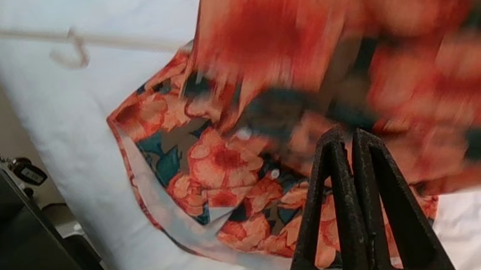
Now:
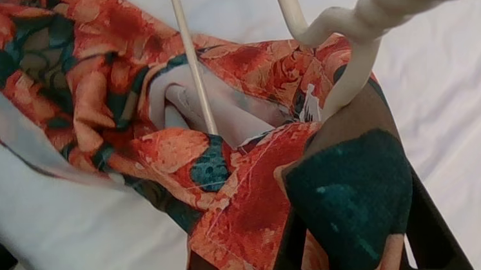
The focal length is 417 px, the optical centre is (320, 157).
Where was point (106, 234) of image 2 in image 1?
out of view
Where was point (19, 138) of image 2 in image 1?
[172, 226]
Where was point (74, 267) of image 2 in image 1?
out of view
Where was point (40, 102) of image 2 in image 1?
[193, 197]
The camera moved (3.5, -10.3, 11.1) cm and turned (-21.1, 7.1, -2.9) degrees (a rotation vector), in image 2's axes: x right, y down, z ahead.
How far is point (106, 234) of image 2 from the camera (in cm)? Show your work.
In image 1: out of view, so can't triangulate
Estimated depth ≈ 44.4 cm
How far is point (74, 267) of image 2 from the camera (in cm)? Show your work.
In image 1: out of view, so can't triangulate
Estimated depth ≈ 44.0 cm
